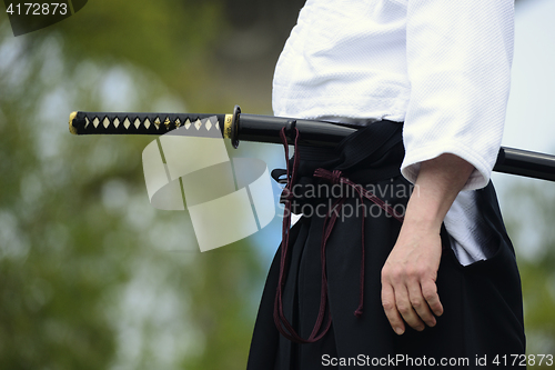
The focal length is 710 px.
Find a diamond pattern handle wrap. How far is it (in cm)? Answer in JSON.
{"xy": [143, 122], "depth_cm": 111.3}
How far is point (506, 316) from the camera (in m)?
0.919
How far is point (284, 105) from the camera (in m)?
1.085
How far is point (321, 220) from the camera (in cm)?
102.6
